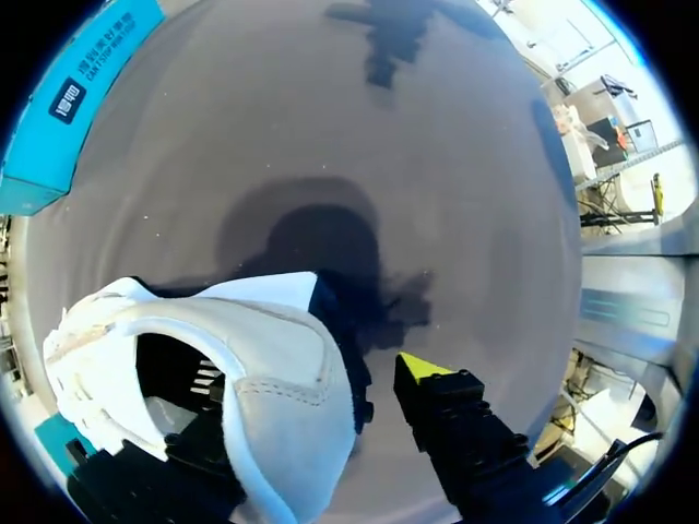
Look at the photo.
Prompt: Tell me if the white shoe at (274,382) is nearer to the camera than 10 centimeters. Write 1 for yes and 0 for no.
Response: 1

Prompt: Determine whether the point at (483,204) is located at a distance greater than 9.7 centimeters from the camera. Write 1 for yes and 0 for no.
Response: 1

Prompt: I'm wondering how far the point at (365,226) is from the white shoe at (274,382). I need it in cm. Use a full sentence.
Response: The actual distance between the white shoe at (274,382) and the point at (365,226) is close to 11.1 centimeters.

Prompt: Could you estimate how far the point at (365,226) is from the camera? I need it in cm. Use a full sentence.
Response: From the viewpoint of this photo, the point at (365,226) is 14.6 centimeters away.

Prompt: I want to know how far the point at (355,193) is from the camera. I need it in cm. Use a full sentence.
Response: Looking through the camera, the point at (355,193) is about 14.4 centimeters away.

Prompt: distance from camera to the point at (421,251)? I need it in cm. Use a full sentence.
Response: Along the camera's viewing axis, the point at (421,251) is 15.0 centimeters out.

